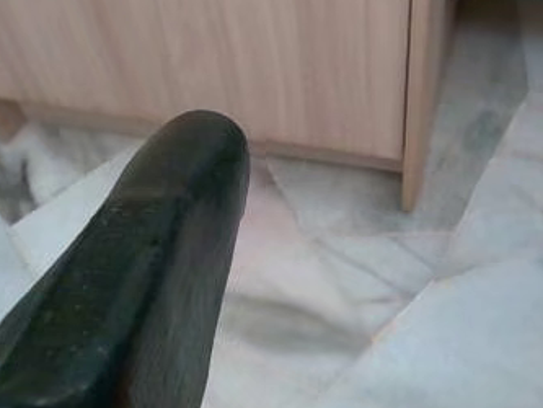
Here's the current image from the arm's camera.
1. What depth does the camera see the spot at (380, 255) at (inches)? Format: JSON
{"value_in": 30.8}
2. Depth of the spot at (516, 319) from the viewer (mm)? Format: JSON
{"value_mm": 711}
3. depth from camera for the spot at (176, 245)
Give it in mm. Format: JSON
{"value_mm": 73}
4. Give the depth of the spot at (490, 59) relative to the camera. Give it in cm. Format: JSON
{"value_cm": 98.6}
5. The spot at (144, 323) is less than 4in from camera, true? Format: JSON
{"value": true}
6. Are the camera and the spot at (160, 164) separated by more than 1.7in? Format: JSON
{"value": true}
